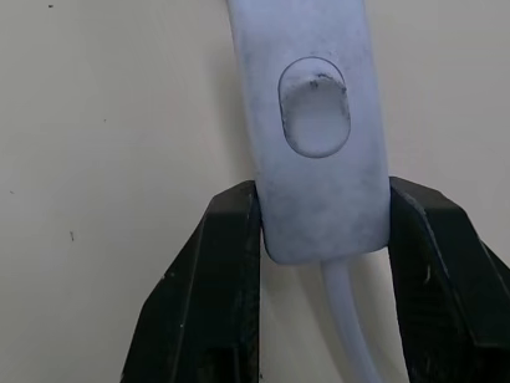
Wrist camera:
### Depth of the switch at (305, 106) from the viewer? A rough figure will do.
The camera is 8 cm from the switch at (305, 106).

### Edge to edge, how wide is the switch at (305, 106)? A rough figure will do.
About 1 cm.

